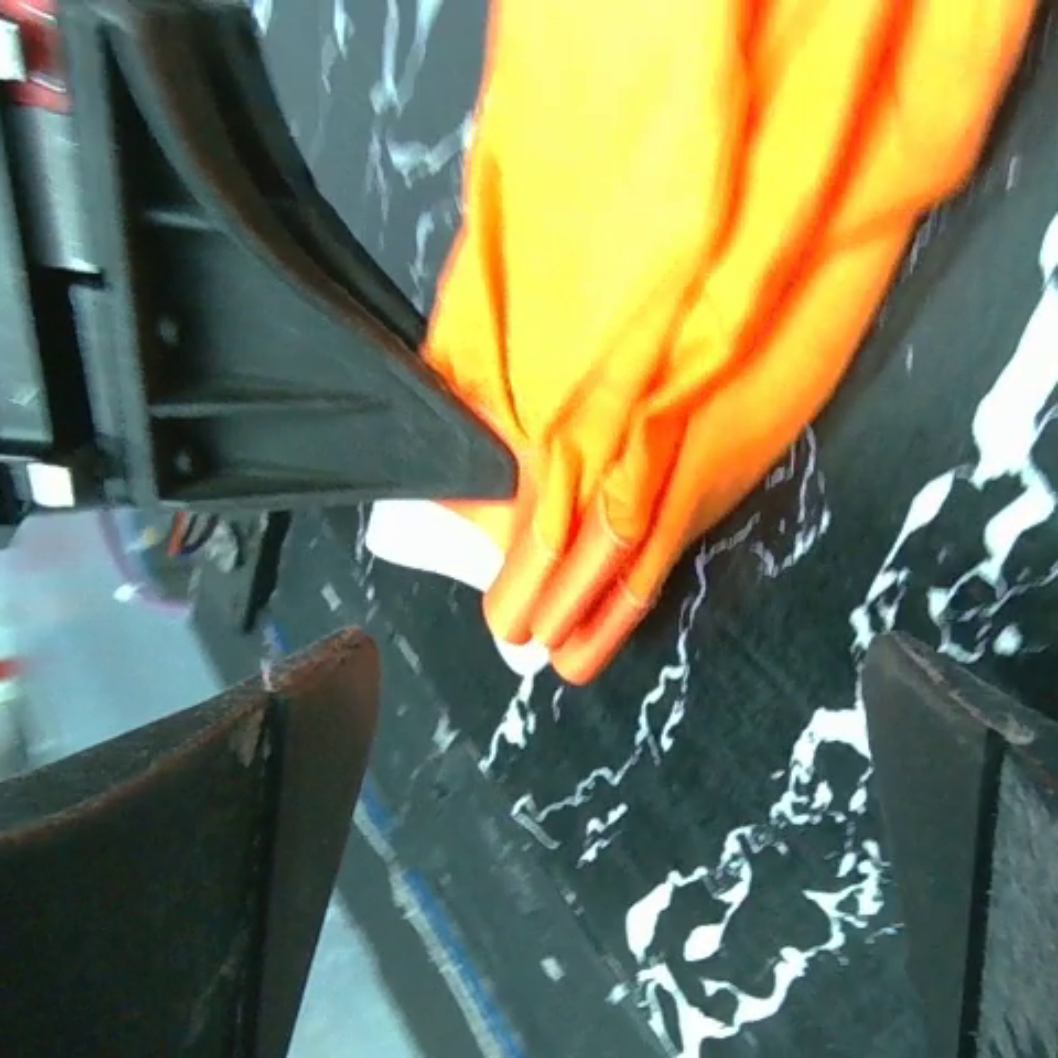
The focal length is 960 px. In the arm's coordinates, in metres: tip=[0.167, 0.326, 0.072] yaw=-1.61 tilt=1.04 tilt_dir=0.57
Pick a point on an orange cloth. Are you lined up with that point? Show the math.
Orange cloth: at (721, 148)
Where the gripper would land if it went straight down: (818, 610)
Error right in the picture ~ 0.003 m
Error up in the picture ~ 0.080 m
Picture right, in the arm's axes = (cos(yaw), sin(yaw)) = (cos(-1.61), sin(-1.61)) = (-0.039, -0.999)
Picture up, in the arm's axes = (-sin(yaw), cos(yaw)) = (0.999, -0.039)
Move = error right * picture right + error up * picture up = 0.003 * (-0.039, -0.999) + 0.080 * (0.999, -0.039) = (0.080, -0.006) m
Goal = tip + move = (0.167, 0.326) + (0.080, -0.006) = (0.247, 0.320) m
Length of the move = sqrt(0.080**2 + (-0.006)**2) = 0.080 m
Lined up (within 0.02 m)? 0.080 >= 0.02, so no
